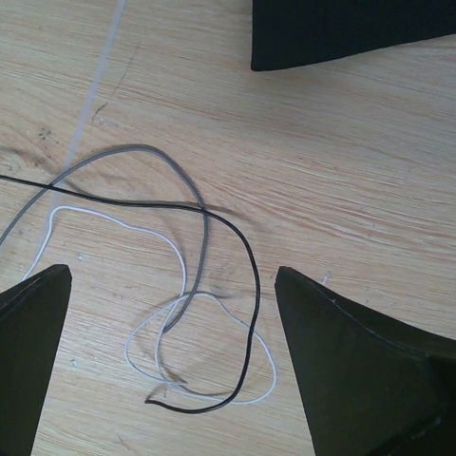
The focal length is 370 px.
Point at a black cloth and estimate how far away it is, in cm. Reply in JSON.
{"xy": [296, 32], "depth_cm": 21.2}
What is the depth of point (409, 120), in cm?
23.3
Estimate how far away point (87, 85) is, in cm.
25.3
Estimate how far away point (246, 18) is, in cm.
23.5
